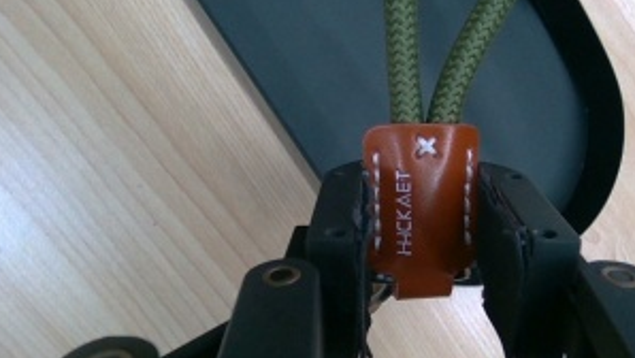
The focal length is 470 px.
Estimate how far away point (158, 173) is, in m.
0.23
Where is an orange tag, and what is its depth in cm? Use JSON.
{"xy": [418, 158], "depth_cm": 9.5}
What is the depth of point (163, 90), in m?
0.23
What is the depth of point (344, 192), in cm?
8.9
